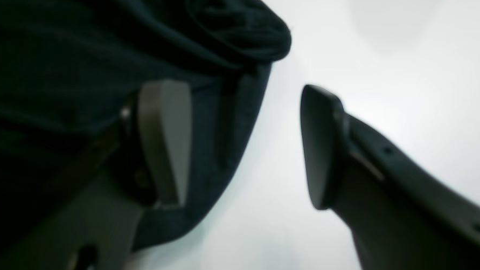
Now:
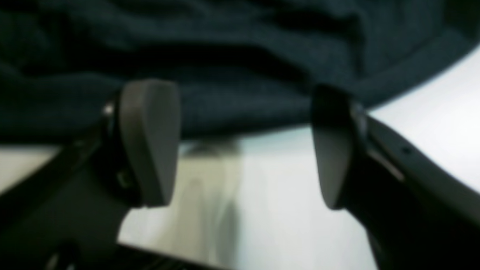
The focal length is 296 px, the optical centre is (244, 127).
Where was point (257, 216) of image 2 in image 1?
out of view
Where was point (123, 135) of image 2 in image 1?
on the gripper
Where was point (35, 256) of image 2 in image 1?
on the gripper
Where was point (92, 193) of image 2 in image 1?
on the gripper
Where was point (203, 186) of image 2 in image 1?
out of view
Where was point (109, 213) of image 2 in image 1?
on the gripper
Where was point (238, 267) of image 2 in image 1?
out of view
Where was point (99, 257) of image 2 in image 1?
on the gripper
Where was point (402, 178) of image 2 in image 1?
on the gripper
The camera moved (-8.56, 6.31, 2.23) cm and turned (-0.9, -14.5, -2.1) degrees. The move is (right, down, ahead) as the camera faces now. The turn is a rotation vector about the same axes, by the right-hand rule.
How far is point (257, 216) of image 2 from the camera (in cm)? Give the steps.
In image 1: out of view, so can't triangulate
Depth by eye ≈ 13.9 cm
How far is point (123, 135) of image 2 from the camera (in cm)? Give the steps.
In image 1: it moves with the camera, so can't triangulate
Depth by eye ≈ 7.7 cm
